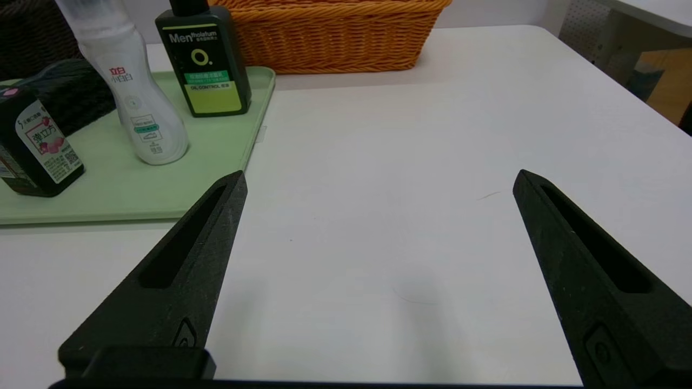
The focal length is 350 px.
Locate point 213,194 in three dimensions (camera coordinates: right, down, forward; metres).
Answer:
(-0.040, -0.001, 0.105)

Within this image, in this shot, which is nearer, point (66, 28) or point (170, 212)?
point (170, 212)

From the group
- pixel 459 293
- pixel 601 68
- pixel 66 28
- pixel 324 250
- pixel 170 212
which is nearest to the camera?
pixel 459 293

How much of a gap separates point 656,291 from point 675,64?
2053 millimetres

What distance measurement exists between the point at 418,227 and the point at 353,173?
79 millimetres

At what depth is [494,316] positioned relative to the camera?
0.648 feet

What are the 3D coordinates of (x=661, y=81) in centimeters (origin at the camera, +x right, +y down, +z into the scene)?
(138.6, -50.9, 153.8)

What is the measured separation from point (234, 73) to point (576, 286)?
346 mm

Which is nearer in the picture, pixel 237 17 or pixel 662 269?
pixel 662 269

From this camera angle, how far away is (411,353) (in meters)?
0.185

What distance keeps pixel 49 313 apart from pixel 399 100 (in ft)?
1.149

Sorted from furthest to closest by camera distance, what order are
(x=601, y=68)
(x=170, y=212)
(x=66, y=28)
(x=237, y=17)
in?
(x=601, y=68) > (x=66, y=28) > (x=237, y=17) > (x=170, y=212)

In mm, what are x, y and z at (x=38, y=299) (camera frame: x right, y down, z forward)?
(-198, 65, 221)

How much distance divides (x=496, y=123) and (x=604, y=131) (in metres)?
0.098

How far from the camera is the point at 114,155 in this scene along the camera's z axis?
0.334 m

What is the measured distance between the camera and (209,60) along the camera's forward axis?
0.336 meters

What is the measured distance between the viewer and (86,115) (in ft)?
1.251

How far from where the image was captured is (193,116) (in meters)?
0.380

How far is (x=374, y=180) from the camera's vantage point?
293mm

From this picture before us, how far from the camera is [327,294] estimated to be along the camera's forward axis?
0.704ft

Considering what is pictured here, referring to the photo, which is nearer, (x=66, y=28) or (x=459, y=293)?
(x=459, y=293)

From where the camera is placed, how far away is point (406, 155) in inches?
12.41

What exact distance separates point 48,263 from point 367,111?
0.990ft
